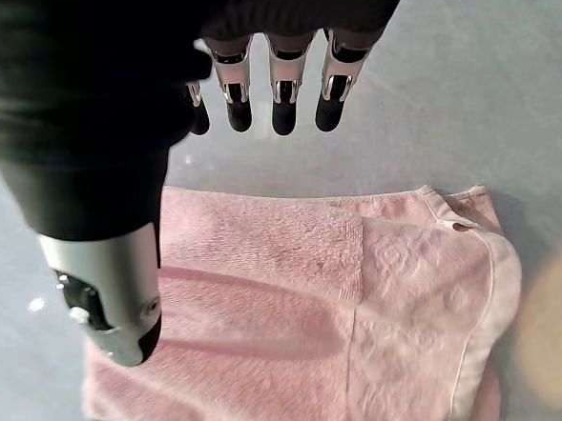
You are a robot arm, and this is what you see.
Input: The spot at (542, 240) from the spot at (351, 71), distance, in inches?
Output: 10.6 inches
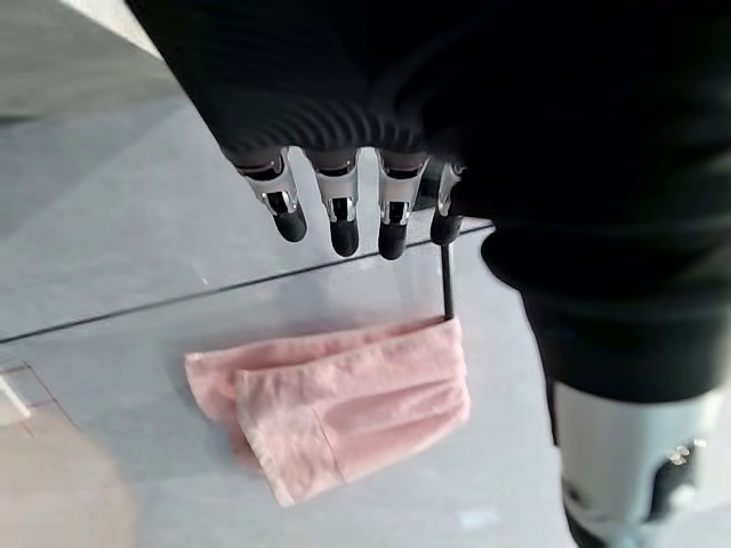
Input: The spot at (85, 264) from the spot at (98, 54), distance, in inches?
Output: 11.2 inches
